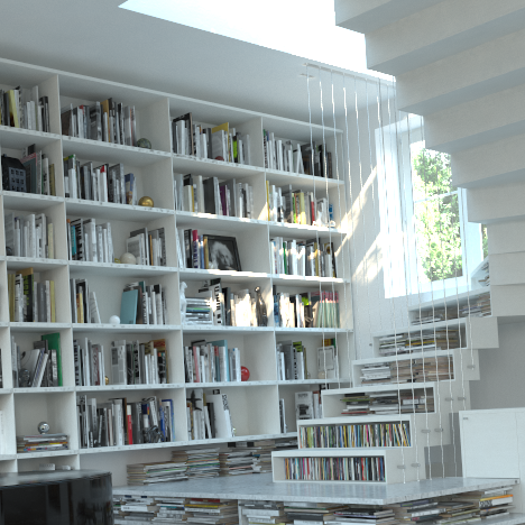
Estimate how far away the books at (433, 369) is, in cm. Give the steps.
Opposite edges: (416, 369), (450, 369)
Physical size ≈ 20.1 cm
Size in pixels = 450 - 416 = 34 px
Focal length ≈ 990 px
Depth = focal length · physical size / size in pixels = 990 · 20.1 / 34 = 585.3 cm
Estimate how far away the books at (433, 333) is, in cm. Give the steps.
Opposite edges: (409, 334), (457, 331)
Physical size ≈ 30.0 cm
Size in pixels = √((457 - 409)² + (334 - 331)²) = 48 px
Depth = focal length · physical size / size in pixels = 990 · 30.0 / 48 = 618.8 cm
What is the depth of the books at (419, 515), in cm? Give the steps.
Opposite edges: (395, 517), (438, 513)
Physical size ≈ 20.2 cm
Size in pixels = √((438 - 395)² + (517 - 513)²) = 43 px
Depth = focal length · physical size / size in pixels = 990 · 20.2 / 43 = 465.1 cm
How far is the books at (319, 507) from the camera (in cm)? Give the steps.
Opposite edges: (284, 506), (343, 507)
Physical size ≈ 28.6 cm
Size in pixels = √((343 - 284)² + (507 - 506)²) = 59 px
Depth = focal length · physical size / size in pixels = 990 · 28.6 / 59 = 479.9 cm
